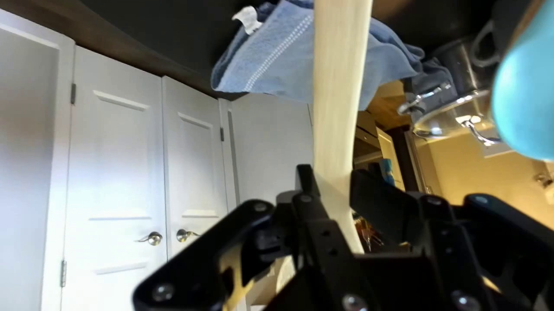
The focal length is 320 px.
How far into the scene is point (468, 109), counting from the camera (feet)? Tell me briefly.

About 1.9 ft from the camera.

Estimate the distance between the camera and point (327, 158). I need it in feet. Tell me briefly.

Maybe 0.5 ft.

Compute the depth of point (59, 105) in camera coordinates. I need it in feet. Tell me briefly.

Roughly 4.7 ft from the viewpoint.

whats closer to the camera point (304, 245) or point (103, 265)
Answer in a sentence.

The closer one is point (304, 245).

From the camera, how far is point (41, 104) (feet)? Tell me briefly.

4.5 ft from the camera.

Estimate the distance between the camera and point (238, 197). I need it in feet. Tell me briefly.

7.2 ft from the camera.

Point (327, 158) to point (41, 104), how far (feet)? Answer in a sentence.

It's about 5.3 ft.

